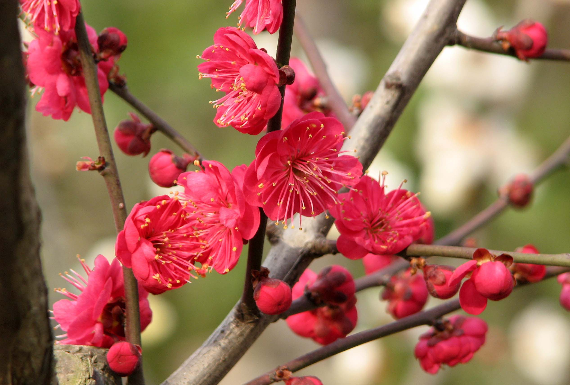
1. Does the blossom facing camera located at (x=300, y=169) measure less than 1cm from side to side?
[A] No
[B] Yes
[A]
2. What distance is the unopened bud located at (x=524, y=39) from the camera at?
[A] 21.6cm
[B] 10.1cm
[A]
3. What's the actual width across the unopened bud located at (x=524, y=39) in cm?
1.1cm
